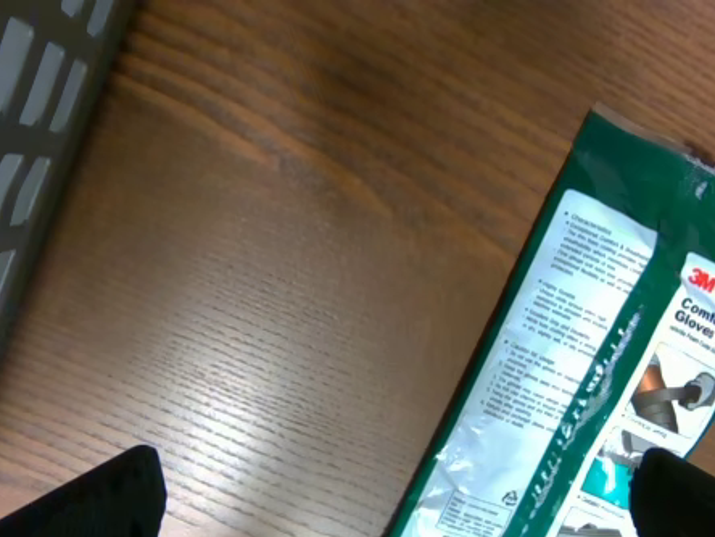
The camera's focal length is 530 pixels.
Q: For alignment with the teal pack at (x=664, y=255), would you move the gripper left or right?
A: right
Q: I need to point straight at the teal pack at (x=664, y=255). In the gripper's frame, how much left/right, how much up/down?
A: 13.3 centimeters to the right, then 2.4 centimeters down
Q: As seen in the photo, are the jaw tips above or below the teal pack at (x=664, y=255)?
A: below
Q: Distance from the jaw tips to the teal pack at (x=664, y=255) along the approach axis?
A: ~16.7 centimeters
